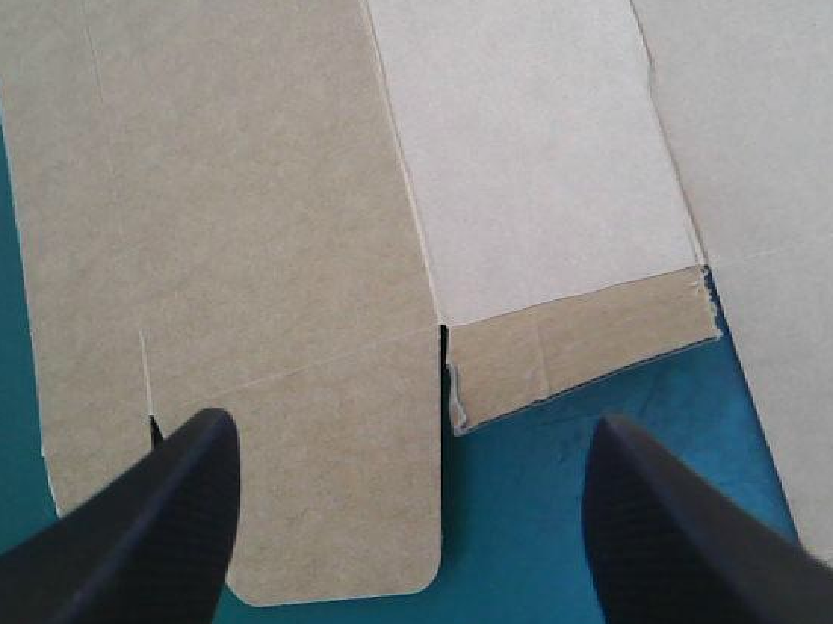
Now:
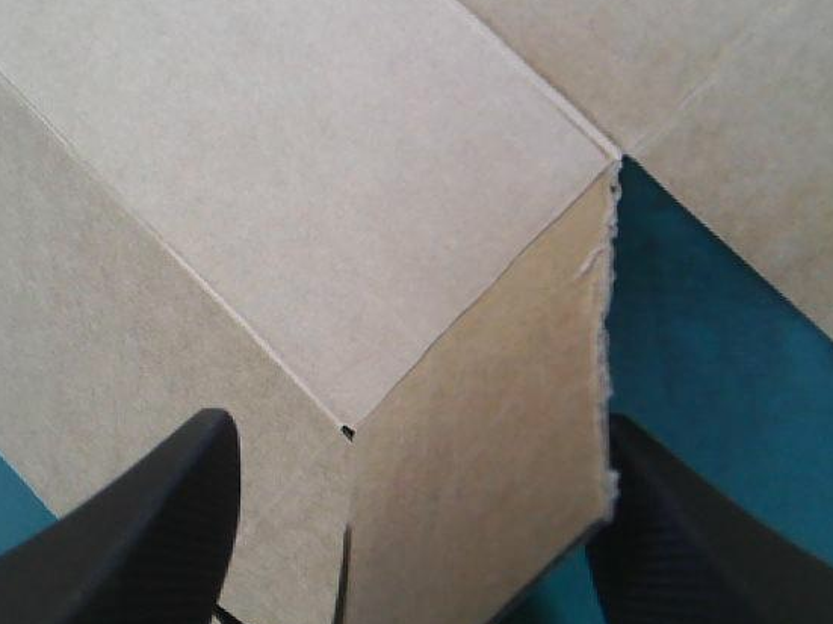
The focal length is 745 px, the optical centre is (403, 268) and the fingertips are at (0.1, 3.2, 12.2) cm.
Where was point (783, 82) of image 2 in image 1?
[804, 269]
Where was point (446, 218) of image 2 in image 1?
[589, 244]
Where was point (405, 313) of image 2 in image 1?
[530, 280]
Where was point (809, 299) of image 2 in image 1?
[756, 384]
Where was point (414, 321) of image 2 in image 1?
[533, 287]
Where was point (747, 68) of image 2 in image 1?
[792, 254]
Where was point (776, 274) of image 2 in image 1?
[747, 363]
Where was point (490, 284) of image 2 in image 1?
[591, 291]
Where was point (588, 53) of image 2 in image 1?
[719, 207]
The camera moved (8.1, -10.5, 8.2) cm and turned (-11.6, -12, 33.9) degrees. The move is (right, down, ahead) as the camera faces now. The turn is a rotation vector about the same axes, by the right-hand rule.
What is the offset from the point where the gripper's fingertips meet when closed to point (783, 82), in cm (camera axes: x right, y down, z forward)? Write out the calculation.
In image 1: (804, 269)
Lens distortion: small
Without the rotation = (804, 269) rotated by (11.6, 12, -33.9) degrees = (922, -213)
Disparity in y = -213 − 82 = -295 px
Pixels from centre = -213 − 268 = -481 px
Depth = (focal length × move down − pixels from centre × move ahead) ÷ disparity = (745 × (-10.5) − (-481) × 8.2) ÷ (-295) = (-7822.5 − (-3944.2)) ÷ (-295) = -3878.3 ÷ (-295) = 13.1 cm
Right of the camera = (x − centre x) × depth ÷ focal length = (783 − 403) × 13.1 ÷ 745 = 6.7 cm
Down from the camera = (y − centre y) × depth ÷ focal length = (82 − 268) × 13.1 ÷ 745 = -3.3 cm
Offset = (right, down, depth) − fingertips = (6.7, -3.3, 13.1) − (0.1, 3.2, 12.2) = (6.6, -6.5, 0.9) cm
Would closing now pinch that exact spot? no
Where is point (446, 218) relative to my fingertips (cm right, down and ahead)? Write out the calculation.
In image 1: (589, 244)
Lens distortion: small
Without the rotation = (589, 244) rotated by (11.6, 12, -33.9) degrees = (671, -71)
Disparity in y = -71 − 218 = -289 px
Pixels from centre = -71 − 268 = -339 px
Depth = (focal length × move down − pixels from centre × move ahead) ÷ disparity = (745 × (-10.5) − (-339) × 8.2) ÷ (-289) = (-7822.5 − (-2779.8)) ÷ (-289) = -5042.7 ÷ (-289) = 17.4 cm
Right of the camera = (x − centre x) × depth ÷ focal length = (446 − 403) × 17.4 ÷ 745 = 1.0 cm
Down from the camera = (y − centre y) × depth ÷ focal length = (218 − 268) × 17.4 ÷ 745 = -1.2 cm
Offset = (right, down, depth) − fingertips = (1.0, -1.2, 17.4) − (0.1, 3.2, 12.2) = (0.9, -4.4, 5.2) cm
Would closing now pinch that exact spot? no
